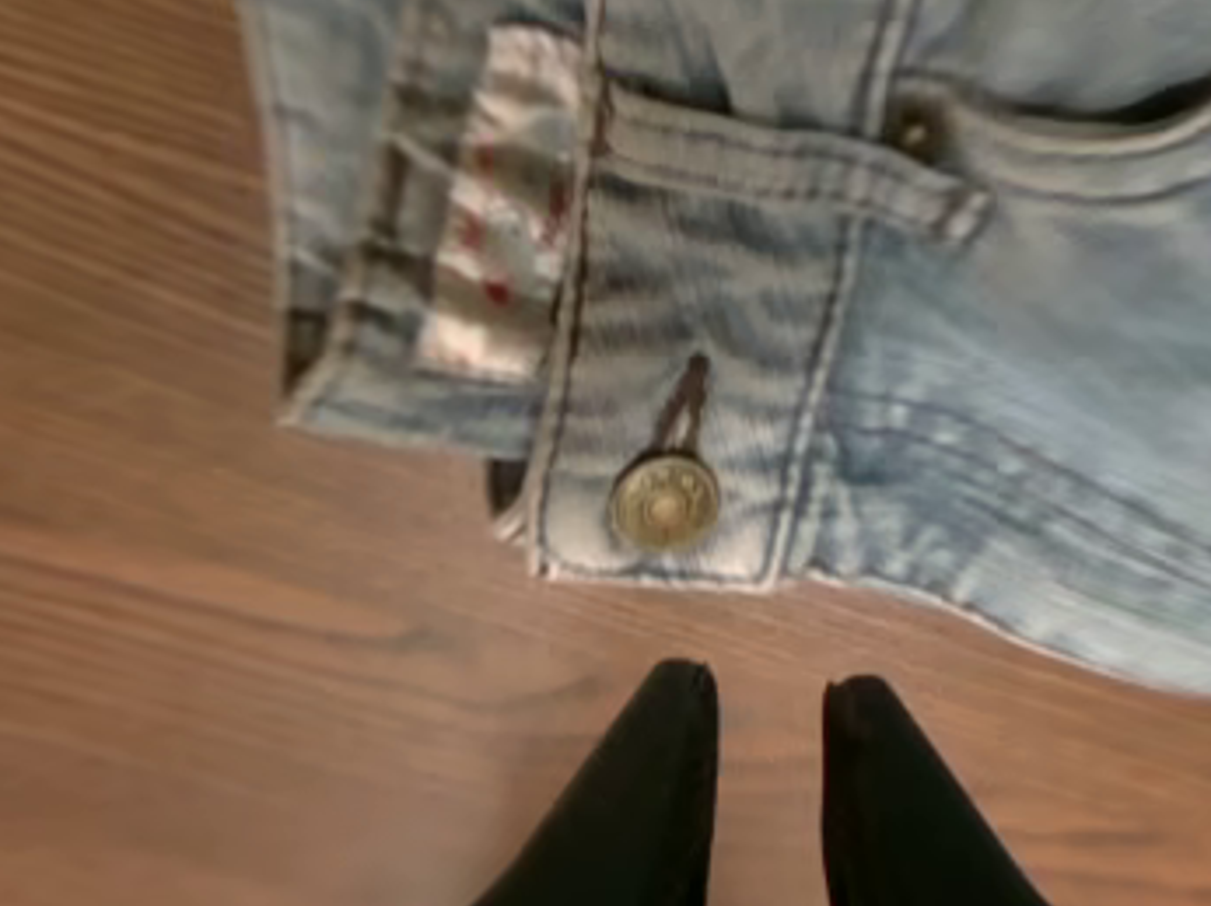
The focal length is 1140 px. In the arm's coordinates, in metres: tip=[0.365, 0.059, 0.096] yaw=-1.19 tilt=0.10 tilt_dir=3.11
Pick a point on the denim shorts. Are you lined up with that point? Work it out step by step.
Denim shorts: pixel (1111, 124)
Where the gripper would land: (800, 198)
Gap right in the image ≈ 0.048 m
Gap up in the image ≈ 0.013 m
Image right, in the arm's axes = (cos(yaw), sin(yaw)) = (cos(-1.19), sin(-1.19)) = (0.372, -0.928)
Image up, in the arm's axes = (-sin(yaw), cos(yaw)) = (0.928, 0.372)
Move = gap right * image right + gap up * image up = 0.048 * (0.372, -0.928) + 0.013 * (0.928, 0.372) = (0.030, -0.040) m
Goal = tip + move = (0.365, 0.059) + (0.030, -0.040) = (0.395, 0.019) m
Length of the move = sqrt(0.030^2 + (-0.040)^2) = 0.050 m
Lined up (within 0.02 m)? 0.050 >= 0.02, so no
